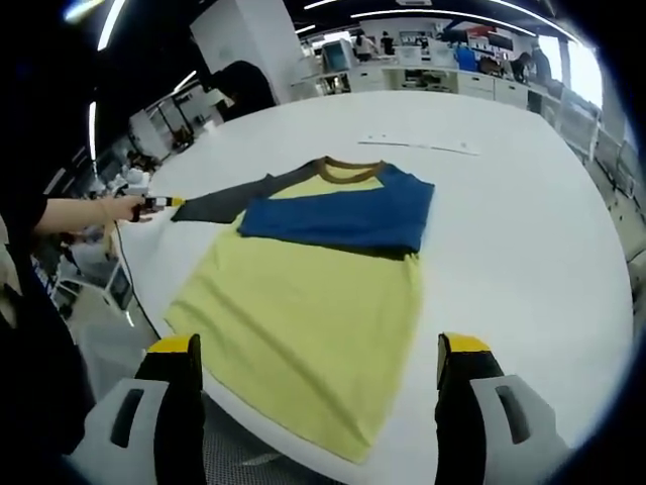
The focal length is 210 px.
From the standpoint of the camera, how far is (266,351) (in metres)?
0.218

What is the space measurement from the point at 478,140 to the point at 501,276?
378mm

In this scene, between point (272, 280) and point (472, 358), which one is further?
point (272, 280)

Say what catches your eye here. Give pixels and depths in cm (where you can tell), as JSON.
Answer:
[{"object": "white table", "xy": [525, 253]}, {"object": "yellow T-shirt", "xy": [303, 313], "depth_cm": 23.8}]

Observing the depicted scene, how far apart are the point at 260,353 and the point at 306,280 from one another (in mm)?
107

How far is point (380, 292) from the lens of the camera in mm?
228

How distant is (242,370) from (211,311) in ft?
0.347

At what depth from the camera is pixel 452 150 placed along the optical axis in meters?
0.363

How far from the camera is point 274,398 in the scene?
0.180m

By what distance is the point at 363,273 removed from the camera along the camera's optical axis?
0.820 ft

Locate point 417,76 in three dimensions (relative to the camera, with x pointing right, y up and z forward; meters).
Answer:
(1.999, 3.395, 3.000)

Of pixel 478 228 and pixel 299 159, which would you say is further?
pixel 299 159

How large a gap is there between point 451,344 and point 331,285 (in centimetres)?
17.9

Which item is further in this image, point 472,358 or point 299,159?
point 299,159

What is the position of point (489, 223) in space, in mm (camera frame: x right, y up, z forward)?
(242, 28, 233)

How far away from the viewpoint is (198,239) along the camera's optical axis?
409mm

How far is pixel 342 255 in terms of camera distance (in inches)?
10.89

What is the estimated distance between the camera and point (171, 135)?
423.1cm
